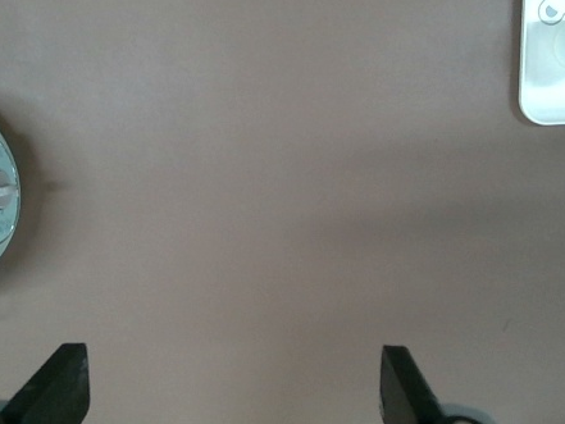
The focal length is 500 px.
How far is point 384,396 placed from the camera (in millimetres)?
149

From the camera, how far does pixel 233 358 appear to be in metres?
0.642

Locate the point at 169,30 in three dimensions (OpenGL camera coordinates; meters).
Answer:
(-0.130, 0.210, -0.558)

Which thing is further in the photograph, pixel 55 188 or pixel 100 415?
pixel 100 415

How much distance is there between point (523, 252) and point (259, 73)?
397 millimetres

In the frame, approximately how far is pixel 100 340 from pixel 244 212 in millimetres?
246

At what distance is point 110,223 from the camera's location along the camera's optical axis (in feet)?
1.966

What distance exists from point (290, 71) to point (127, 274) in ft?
1.042

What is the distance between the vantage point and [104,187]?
1.936 feet

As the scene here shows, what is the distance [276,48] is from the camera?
1.867 feet

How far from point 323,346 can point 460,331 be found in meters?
0.177

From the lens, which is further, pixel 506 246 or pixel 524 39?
pixel 506 246

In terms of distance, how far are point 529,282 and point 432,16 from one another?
35.4 centimetres

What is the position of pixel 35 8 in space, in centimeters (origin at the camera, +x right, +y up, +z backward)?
(-28.4, 23.4, -54.5)

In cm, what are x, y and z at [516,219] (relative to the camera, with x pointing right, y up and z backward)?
(29.1, -0.9, -62.7)

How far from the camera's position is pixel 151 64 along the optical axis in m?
0.565

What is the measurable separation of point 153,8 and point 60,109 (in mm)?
161

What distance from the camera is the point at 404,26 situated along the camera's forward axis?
1.878 feet

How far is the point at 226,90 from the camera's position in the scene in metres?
0.575

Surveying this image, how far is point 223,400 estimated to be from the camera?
653mm
